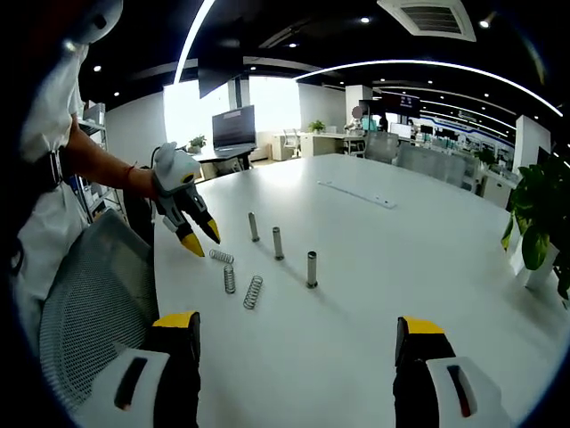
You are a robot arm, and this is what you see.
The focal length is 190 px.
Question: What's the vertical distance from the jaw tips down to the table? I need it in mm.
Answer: The drop is 94 millimeters.

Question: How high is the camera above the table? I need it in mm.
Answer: It's 212 millimeters up.

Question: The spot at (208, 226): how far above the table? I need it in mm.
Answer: It's 54 millimeters up.

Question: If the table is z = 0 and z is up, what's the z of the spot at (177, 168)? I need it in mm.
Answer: Its height is 175 millimeters.

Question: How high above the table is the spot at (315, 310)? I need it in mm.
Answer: Its height is 0 millimeters.

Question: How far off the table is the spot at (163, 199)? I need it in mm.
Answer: Its height is 128 millimeters.

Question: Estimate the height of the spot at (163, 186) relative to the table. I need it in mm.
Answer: It's 153 millimeters up.

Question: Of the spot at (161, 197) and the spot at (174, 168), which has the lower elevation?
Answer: It's the spot at (161, 197).

